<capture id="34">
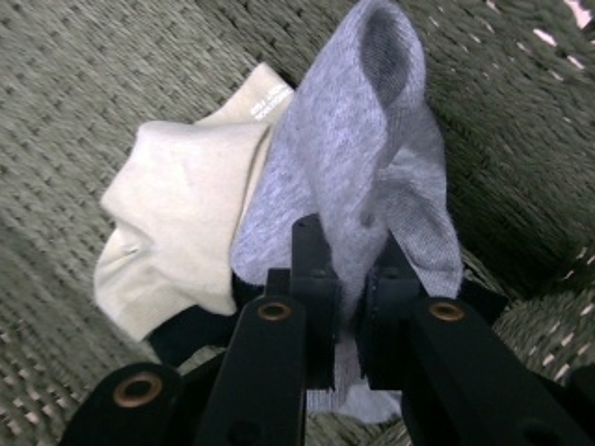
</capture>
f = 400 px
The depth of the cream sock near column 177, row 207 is 19.0 cm.
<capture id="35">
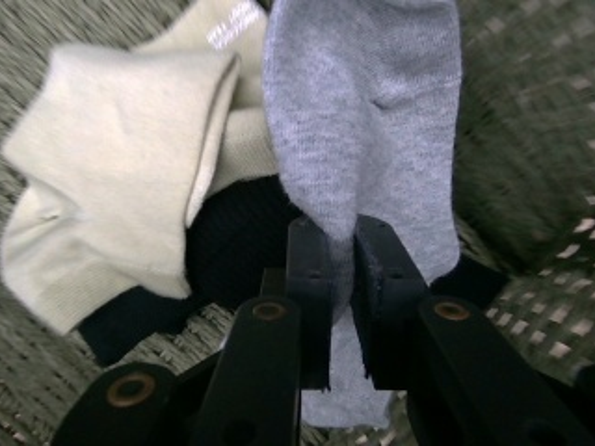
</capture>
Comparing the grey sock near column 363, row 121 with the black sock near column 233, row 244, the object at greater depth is the black sock.
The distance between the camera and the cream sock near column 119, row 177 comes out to 14.3 cm.
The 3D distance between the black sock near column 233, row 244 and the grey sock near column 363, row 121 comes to 6.7 cm.
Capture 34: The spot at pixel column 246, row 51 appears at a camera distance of 21.8 cm.
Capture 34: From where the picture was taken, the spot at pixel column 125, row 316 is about 19.5 cm away.
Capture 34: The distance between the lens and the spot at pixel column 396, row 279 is 7.9 cm.
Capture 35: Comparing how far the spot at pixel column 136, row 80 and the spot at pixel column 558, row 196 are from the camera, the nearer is the spot at pixel column 136, row 80.
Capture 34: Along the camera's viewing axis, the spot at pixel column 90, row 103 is 23.0 cm out.
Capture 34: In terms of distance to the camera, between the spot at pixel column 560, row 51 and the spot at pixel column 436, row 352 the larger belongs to the spot at pixel column 560, row 51.
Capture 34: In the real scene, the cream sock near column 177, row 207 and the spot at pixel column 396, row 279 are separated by 13.6 cm, point to point.
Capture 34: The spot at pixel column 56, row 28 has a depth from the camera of 23.1 cm.
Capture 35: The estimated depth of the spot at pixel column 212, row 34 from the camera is 15.7 cm.
